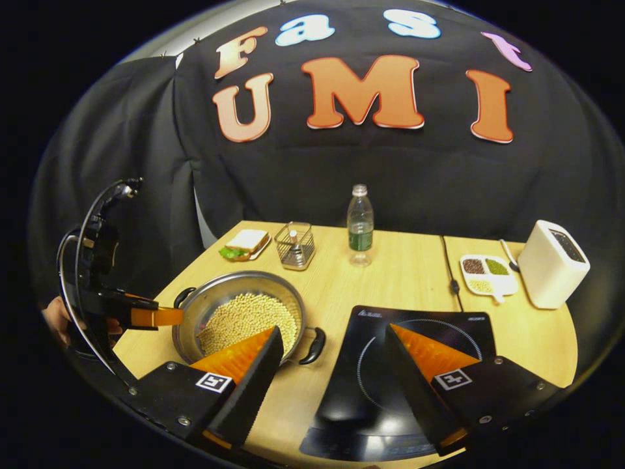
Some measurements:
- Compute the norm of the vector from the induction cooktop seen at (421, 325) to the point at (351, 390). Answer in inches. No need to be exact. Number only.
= 7
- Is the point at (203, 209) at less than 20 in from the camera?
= no
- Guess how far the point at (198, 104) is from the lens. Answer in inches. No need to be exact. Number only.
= 22
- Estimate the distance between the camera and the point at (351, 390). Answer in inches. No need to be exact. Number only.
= 8
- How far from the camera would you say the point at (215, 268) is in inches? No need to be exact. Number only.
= 23
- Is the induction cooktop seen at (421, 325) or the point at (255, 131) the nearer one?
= induction cooktop seen at (421, 325)
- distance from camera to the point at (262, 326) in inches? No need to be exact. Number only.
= 14
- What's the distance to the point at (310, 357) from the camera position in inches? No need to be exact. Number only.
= 10
